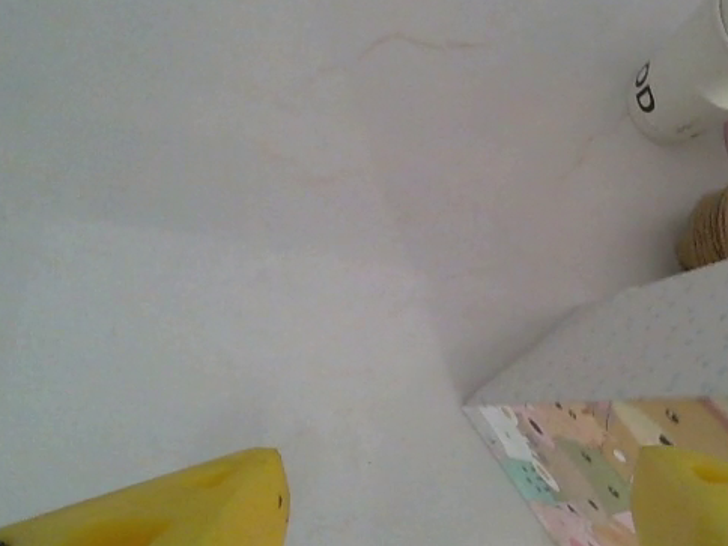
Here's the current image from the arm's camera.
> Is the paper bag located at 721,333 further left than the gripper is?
no
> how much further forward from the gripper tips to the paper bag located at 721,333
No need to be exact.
10 cm
